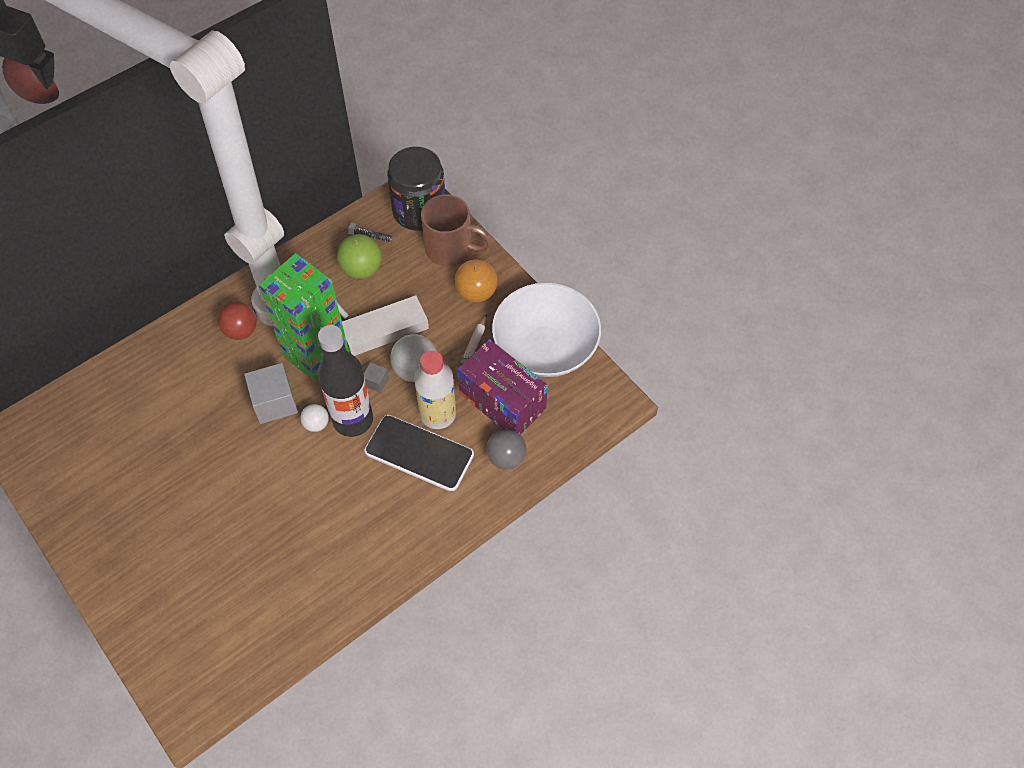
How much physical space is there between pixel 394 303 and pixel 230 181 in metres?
0.35

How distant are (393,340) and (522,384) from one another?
0.24 m

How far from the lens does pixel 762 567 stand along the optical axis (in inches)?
89.58

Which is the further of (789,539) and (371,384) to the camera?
(789,539)

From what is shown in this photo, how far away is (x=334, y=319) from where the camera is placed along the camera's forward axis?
60.42 inches

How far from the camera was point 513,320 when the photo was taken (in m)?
1.64

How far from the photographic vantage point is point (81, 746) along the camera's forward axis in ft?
6.87

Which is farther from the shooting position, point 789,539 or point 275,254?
point 789,539

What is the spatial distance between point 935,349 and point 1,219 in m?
1.99

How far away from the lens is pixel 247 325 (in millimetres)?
1605

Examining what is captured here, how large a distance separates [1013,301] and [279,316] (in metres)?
1.89

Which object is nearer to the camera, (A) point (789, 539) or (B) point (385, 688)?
(B) point (385, 688)

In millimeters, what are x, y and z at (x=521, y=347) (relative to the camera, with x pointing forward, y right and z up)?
(1631, 14, 55)

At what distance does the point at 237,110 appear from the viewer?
4.189 feet

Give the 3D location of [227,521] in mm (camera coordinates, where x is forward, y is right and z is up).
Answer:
(1498, -394, -190)

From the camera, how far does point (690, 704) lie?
213.7 centimetres

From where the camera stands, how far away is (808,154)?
2824mm
